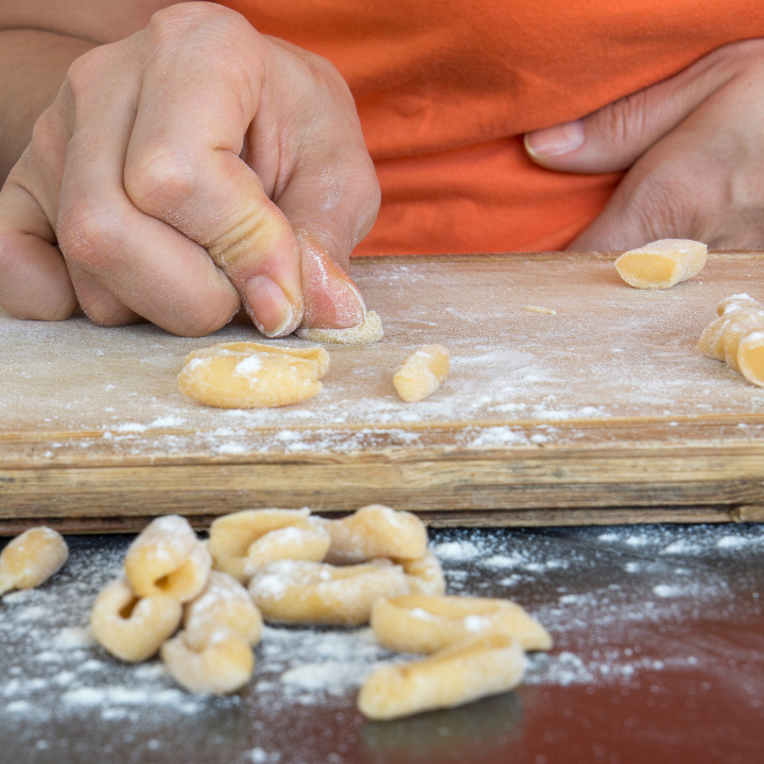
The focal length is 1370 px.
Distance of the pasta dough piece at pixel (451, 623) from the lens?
306 mm
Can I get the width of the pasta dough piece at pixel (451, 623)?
11 mm
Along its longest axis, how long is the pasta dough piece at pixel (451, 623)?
40 mm
